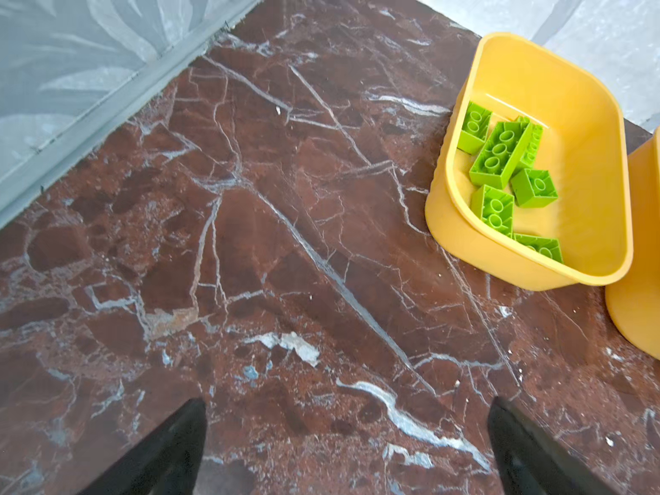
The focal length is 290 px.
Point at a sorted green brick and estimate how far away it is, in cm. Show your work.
Location: (532, 186)
Endpoints: (527, 169), (539, 207)
Size in the image = √((539 - 527)² + (207 - 169)²) = 40 px
Real size ≈ 3.9 cm
Distance = focal length · real size / size in the image = 290 · 3.9 / 40 = 28.3 cm
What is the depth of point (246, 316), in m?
0.21
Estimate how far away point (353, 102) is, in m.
0.31
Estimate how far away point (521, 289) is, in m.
0.27
